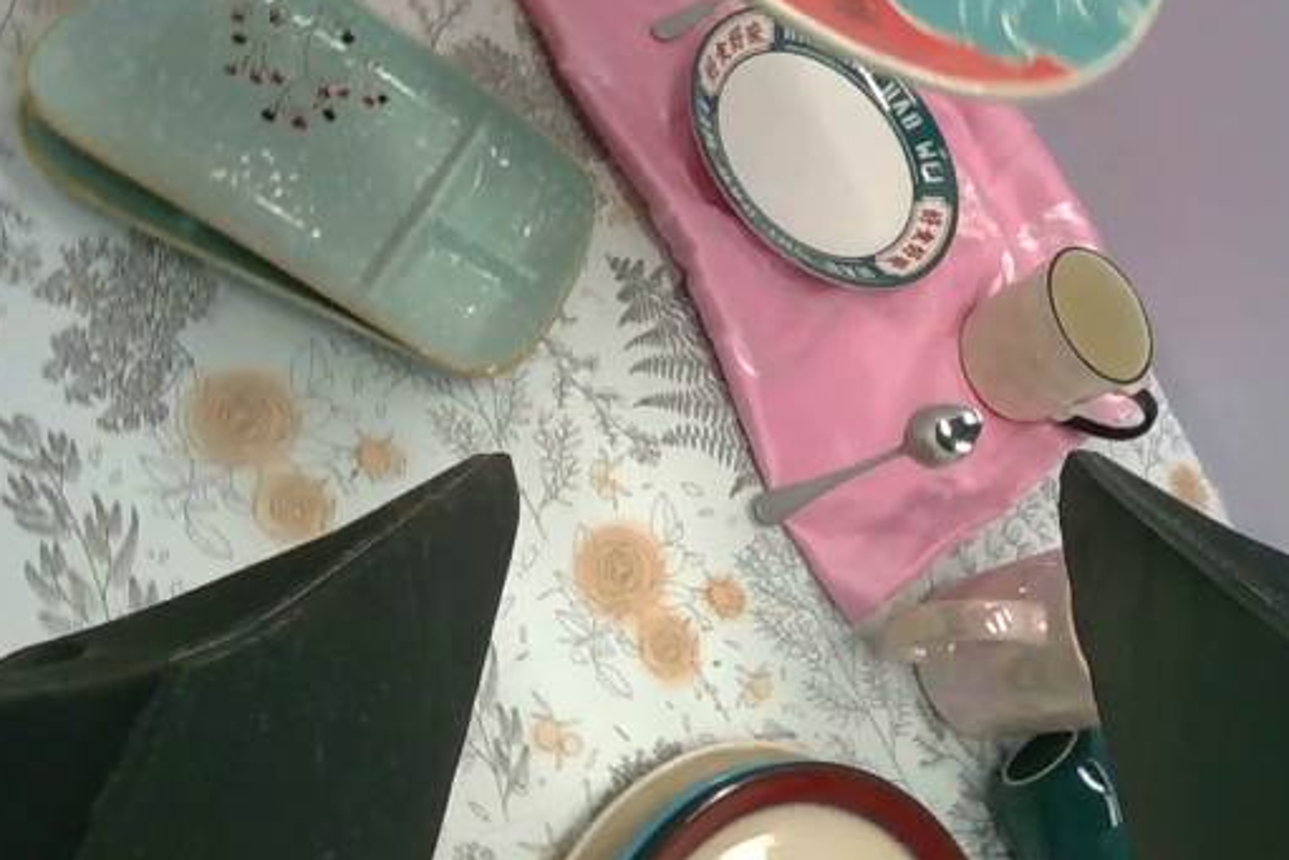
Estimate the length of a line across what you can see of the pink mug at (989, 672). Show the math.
True span ≈ 7.9 cm
Endpoints: (968, 577), (1003, 735)
Span in pixels = √((1003 − 968)² + (735 − 577)²) = 162 px
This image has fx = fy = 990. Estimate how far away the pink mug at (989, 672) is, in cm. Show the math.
Depth = focal length × true span / span in pixels = 990 × 7.9 / 162 = 48.3 cm
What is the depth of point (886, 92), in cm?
67.3
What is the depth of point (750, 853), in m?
0.396
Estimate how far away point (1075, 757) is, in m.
0.483
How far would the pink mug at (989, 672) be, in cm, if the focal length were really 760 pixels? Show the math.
Depth = focal length × true span / span in pixels = 760 × 7.9 / 162 = 37.1 cm
